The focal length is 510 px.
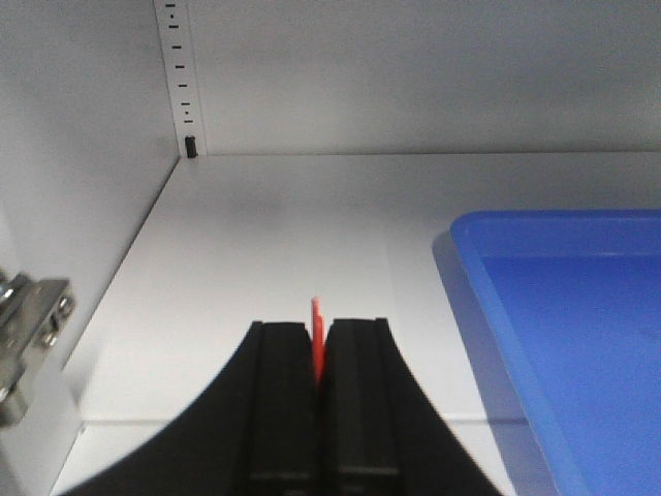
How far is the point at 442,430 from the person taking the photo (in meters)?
0.08

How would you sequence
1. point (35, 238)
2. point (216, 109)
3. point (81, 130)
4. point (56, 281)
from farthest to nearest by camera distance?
point (216, 109), point (81, 130), point (35, 238), point (56, 281)

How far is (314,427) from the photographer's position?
79mm

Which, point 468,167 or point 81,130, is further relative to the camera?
point 468,167

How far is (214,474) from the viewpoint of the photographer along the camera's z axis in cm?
6.4

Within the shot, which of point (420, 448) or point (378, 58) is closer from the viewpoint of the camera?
point (420, 448)

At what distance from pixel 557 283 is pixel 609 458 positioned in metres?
0.14

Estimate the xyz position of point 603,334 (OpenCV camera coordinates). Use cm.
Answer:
(18.0, 6.9, 32.5)

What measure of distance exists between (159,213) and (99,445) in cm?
24.0

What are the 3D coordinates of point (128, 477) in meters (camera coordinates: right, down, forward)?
(-0.023, 0.031, 0.064)

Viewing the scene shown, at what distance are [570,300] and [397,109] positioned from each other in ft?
0.93

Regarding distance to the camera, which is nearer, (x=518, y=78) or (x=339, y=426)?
(x=339, y=426)

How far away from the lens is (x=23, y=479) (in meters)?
0.22

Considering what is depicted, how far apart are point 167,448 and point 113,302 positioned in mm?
319

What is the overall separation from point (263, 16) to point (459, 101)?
0.22 metres

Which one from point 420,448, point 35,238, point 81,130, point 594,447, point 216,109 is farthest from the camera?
point 216,109

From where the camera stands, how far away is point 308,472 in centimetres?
6.9

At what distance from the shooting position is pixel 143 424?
0.916 feet

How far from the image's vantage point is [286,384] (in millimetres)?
89

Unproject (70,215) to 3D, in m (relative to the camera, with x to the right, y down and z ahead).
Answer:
(-0.160, -0.006, 0.332)

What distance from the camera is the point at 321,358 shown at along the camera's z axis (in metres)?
0.10

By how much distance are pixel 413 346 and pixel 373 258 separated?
96 millimetres

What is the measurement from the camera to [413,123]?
564mm
